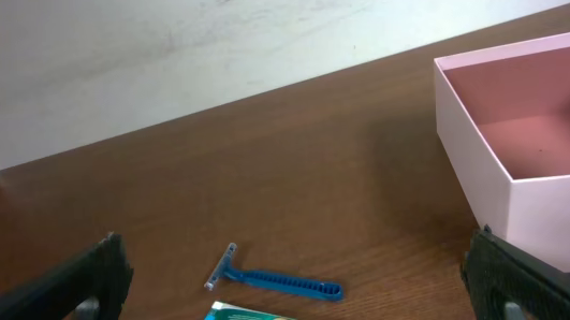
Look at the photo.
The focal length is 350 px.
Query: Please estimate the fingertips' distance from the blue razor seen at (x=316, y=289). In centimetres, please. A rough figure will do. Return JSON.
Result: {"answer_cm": 20}
